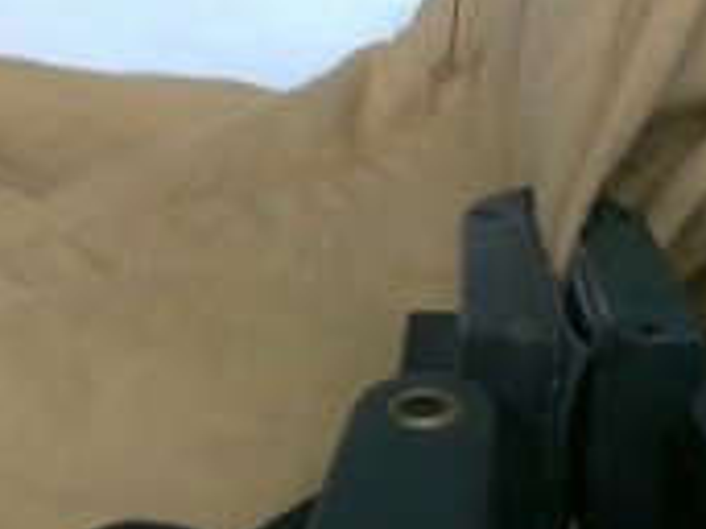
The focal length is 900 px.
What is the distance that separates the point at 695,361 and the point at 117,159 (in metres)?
0.114

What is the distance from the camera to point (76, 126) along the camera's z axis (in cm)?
16.5

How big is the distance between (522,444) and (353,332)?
65mm

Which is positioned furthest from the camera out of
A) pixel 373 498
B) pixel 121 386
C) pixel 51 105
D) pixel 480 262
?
pixel 51 105

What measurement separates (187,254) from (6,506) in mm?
45

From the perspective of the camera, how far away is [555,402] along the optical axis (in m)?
0.078

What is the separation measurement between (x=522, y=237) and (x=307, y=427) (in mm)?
52

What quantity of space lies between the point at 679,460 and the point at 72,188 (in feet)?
0.371

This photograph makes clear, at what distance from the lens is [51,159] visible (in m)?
0.163

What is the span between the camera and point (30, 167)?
0.534 ft

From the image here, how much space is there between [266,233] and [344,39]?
0.203 feet

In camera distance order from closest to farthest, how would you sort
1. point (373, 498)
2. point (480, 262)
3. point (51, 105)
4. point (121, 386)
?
point (373, 498) → point (480, 262) → point (121, 386) → point (51, 105)

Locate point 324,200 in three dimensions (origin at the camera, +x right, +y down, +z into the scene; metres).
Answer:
(-0.004, -0.011, 0.152)

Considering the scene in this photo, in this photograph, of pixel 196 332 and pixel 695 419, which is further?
pixel 196 332

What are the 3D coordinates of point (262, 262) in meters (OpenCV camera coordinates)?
(-0.014, 0.000, 0.146)

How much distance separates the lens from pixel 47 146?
0.163 metres

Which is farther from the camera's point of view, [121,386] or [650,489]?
[121,386]

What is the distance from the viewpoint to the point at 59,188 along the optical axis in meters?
0.159

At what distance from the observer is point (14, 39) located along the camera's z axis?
0.190 m

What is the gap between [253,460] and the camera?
0.128 meters

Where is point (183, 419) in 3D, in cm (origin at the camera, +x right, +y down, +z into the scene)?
(-2.3, 2.2, 13.1)

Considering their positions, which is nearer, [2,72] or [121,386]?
[121,386]

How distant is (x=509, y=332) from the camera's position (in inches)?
3.00
